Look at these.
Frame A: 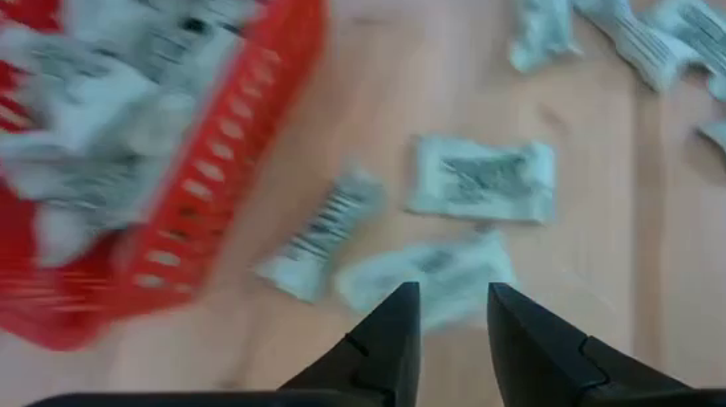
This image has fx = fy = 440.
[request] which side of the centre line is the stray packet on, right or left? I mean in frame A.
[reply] right
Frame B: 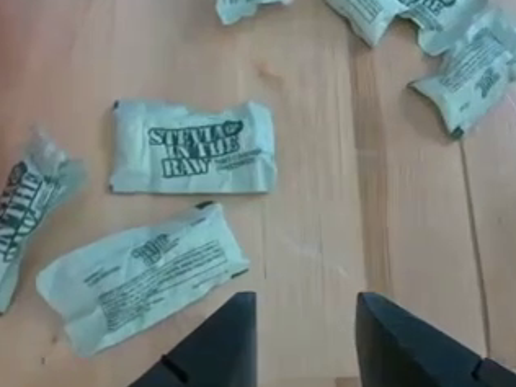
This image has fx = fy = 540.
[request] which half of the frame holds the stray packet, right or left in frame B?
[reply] left
